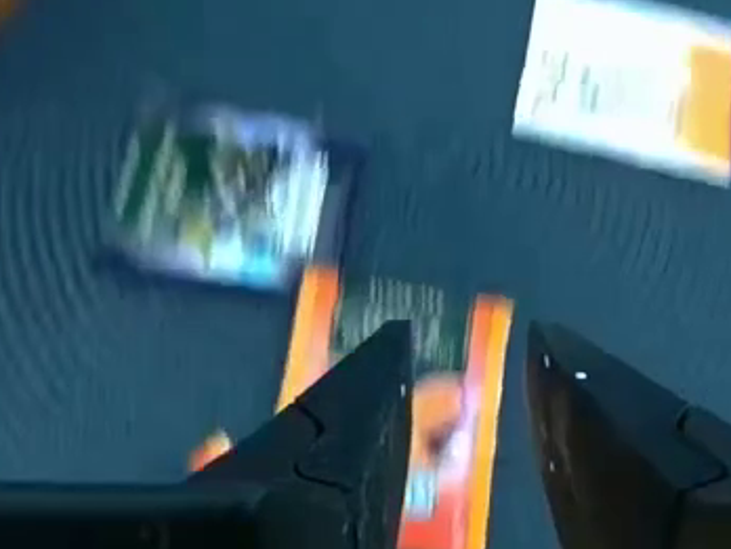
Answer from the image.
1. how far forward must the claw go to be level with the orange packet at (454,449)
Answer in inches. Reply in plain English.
The forward offset of the orange packet at (454,449) from the gripper's fingertips along the tool axis is 2.9 in.
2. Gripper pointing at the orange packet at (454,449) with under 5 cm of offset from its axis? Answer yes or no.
no
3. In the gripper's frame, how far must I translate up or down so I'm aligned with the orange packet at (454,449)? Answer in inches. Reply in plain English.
In the gripper's frame, the vertical correction needed to align with the orange packet at (454,449) is 3.0 in down.
